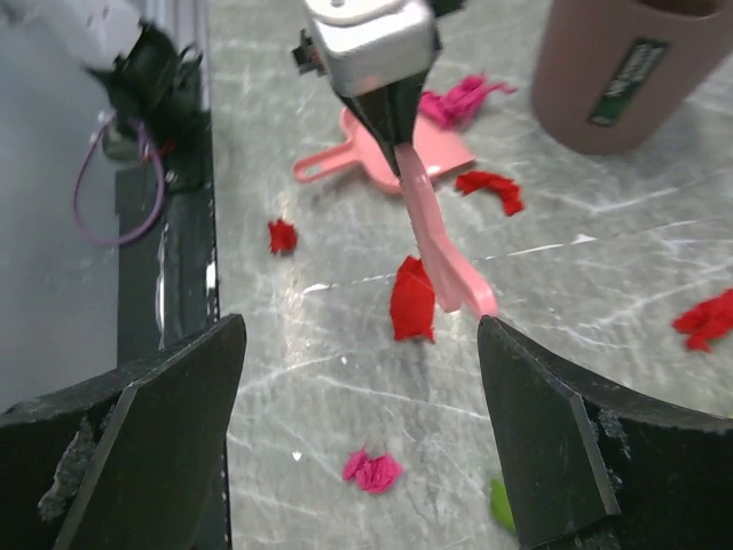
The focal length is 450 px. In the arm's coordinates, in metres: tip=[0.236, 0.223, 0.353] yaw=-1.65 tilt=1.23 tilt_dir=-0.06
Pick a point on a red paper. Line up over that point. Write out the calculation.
Red paper: pixel (414, 295)
Where the gripper would land: (396, 401)
Offset right in the picture ≈ 0.021 m
Offset up in the picture ≈ 0.112 m
Picture right, in the arm's axes = (cos(yaw), sin(yaw)) = (cos(-1.65), sin(-1.65)) = (-0.079, -0.997)
Picture up, in the arm's axes = (-sin(yaw), cos(yaw)) = (0.997, -0.079)
Move = offset right × picture right + offset up × picture up = 0.021 × (-0.079, -0.997) + 0.112 × (0.997, -0.079) = (0.110, -0.030) m
Target = tip + move = (0.236, 0.223) + (0.110, -0.030) = (0.346, 0.193) m
Length of the move = √(0.110² + (-0.030)²) = 0.114 m
Lined up before the move (within 0.02 m)? 0.114 ≥ 0.02, so no
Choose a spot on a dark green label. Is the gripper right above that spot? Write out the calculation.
Dark green label: pixel (645, 54)
Where the gripper would land: (396, 401)
Offset right in the picture ≈ 0.217 m
Offset up in the picture ≈ 0.262 m
Picture right, in the arm's axes = (cos(yaw), sin(yaw)) = (cos(-1.65), sin(-1.65)) = (-0.079, -0.997)
Picture up, in the arm's axes = (-sin(yaw), cos(yaw)) = (0.997, -0.079)
Move = offset right × picture right + offset up × picture up = 0.217 × (-0.079, -0.997) + 0.262 × (0.997, -0.079) = (0.244, -0.237) m
Target = tip + move = (0.236, 0.223) + (0.244, -0.237) = (0.480, -0.014) m
Length of the move = √(0.244² + (-0.237)²) = 0.340 m
Lined up (within 0.02 m)? 0.340 ≥ 0.02, so no
